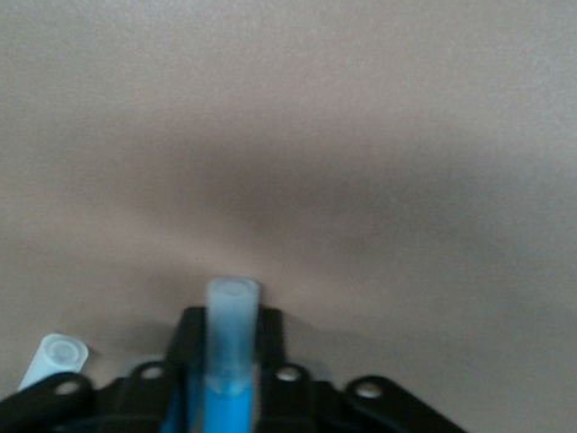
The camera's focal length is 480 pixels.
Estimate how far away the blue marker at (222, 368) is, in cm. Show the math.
True size ≈ 1.4 cm
Endpoints: (206, 368), (251, 369)
Size in pixels = √((251 - 206)² + (369 - 368)²) = 45 px
Distance = focal length · true size / size in pixels = 480 · 1.4 / 45 = 14.9 cm
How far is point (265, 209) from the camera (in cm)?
15.0
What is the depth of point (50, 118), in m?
0.145
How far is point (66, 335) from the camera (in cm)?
16.0
